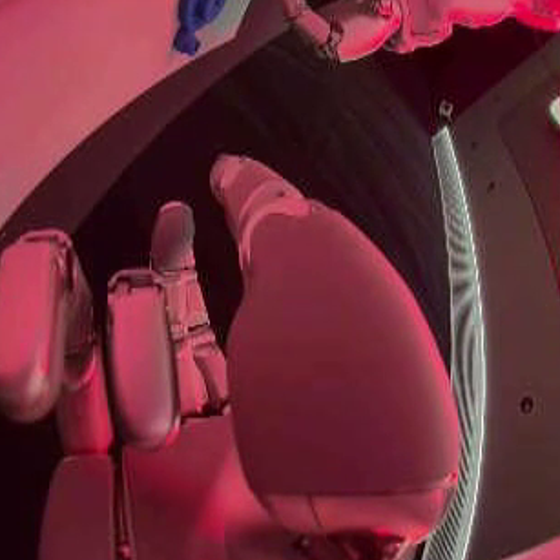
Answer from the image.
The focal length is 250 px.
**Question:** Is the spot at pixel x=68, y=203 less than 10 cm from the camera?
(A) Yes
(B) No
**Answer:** (B) No

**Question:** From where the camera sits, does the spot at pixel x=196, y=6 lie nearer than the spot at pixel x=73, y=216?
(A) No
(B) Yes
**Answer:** (B) Yes

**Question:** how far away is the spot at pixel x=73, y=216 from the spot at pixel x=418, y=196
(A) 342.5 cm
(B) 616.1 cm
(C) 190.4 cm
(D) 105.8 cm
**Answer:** (C) 190.4 cm

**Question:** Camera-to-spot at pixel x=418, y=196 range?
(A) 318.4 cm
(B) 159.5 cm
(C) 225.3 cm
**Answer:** (B) 159.5 cm

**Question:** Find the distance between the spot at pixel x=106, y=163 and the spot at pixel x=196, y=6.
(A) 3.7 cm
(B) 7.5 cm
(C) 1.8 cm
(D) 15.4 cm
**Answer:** (D) 15.4 cm

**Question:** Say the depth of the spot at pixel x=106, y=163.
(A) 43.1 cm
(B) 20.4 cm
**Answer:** (B) 20.4 cm

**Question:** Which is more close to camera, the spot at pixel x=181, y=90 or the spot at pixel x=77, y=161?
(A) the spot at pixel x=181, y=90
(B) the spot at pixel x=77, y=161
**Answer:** (B) the spot at pixel x=77, y=161

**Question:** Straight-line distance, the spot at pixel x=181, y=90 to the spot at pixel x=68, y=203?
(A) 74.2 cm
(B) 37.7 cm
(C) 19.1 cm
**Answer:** (C) 19.1 cm

